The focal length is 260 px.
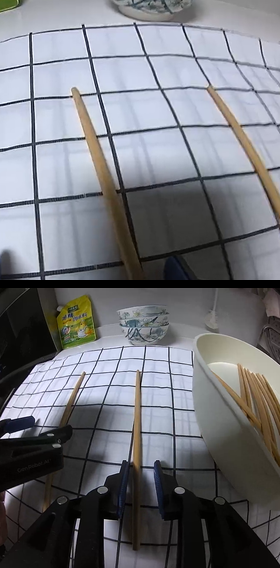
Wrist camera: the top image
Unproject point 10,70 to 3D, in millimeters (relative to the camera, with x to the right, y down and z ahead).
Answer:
(-99, -60, 184)

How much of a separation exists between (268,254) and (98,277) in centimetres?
9.9

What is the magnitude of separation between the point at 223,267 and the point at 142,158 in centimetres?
7.8

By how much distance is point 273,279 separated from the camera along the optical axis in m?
0.121

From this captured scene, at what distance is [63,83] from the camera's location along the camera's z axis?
0.185 m

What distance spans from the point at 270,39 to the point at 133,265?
0.364 meters

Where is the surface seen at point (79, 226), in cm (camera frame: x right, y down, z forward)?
(-3.0, 4.3, 12.3)

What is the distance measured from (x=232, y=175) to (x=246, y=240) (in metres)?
0.042

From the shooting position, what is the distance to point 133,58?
212mm

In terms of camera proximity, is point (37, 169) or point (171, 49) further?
point (171, 49)

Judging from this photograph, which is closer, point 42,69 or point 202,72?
point 42,69

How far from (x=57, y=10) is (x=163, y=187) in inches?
10.05

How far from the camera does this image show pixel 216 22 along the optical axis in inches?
12.51

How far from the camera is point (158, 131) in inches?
6.69

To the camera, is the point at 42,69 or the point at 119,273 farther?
the point at 42,69

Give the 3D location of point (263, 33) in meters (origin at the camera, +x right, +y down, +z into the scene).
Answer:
(0.194, -0.167, 0.340)

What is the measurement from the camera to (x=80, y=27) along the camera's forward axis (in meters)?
0.218

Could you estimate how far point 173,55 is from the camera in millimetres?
224

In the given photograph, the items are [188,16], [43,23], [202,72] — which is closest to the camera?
[202,72]

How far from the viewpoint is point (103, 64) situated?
202mm

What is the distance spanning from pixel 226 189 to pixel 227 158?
0.080ft

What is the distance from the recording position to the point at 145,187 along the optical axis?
0.143m

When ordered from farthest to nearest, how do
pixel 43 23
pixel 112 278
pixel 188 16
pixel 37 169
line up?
pixel 188 16
pixel 43 23
pixel 37 169
pixel 112 278
